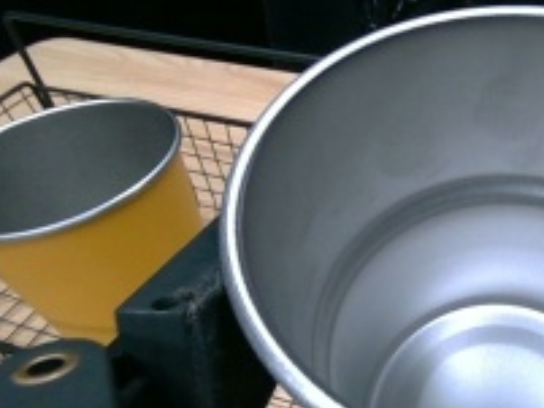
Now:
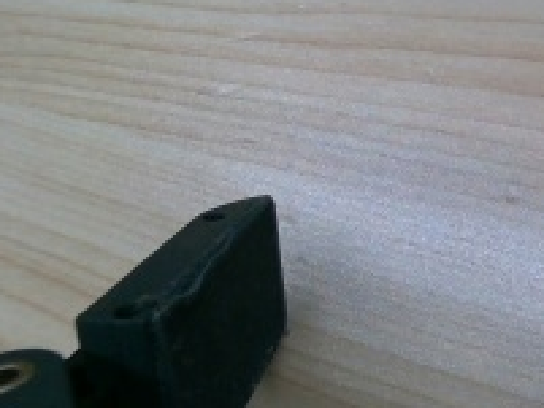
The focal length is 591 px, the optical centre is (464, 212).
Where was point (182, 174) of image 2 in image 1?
out of view
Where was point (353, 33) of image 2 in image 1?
out of view
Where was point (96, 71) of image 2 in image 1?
out of view
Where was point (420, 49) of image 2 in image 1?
out of view
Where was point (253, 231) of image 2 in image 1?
on the gripper
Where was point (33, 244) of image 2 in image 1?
out of view
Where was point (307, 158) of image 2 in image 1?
out of view
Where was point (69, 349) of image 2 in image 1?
on the gripper
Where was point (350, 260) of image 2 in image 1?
out of view
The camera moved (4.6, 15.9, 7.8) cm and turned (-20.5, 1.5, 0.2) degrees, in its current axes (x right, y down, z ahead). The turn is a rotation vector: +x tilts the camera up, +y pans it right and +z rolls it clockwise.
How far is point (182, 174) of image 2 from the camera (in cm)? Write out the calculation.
Same point in image 1: out of view, so can't triangulate
Estimated depth ~ 11.6 cm
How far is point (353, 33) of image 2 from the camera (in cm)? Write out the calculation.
Same point in image 1: out of view, so can't triangulate
Estimated depth ~ 13.2 cm
